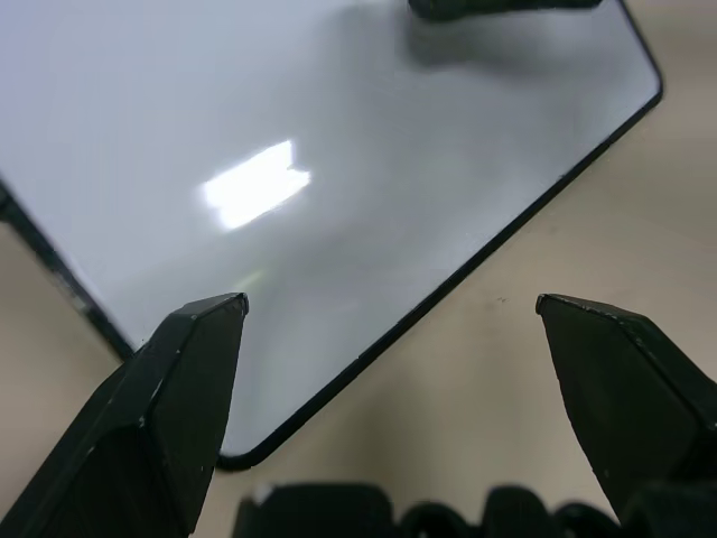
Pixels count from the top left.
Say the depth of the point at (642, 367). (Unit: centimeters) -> 6.9 centimeters from the camera.
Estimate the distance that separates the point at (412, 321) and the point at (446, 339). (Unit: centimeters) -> Roughly 1.3 centimeters.
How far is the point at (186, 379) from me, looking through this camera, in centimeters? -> That's 6.9 centimeters.
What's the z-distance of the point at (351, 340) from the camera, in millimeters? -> It's roughly 149 millimeters from the lens.
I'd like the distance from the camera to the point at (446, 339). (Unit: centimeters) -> Its depth is about 15.7 centimeters.
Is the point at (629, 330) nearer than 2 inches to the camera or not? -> no
